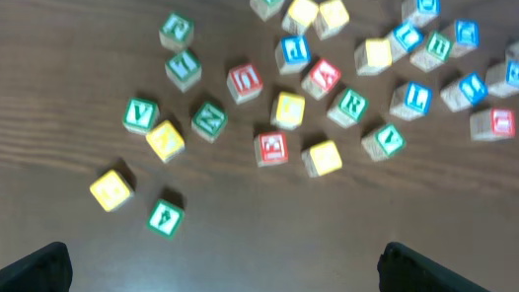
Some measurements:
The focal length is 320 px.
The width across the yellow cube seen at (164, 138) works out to 3.1 cm.
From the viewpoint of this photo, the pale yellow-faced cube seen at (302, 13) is 37.8 cm away.
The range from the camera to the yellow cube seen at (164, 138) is 33.8 cm.
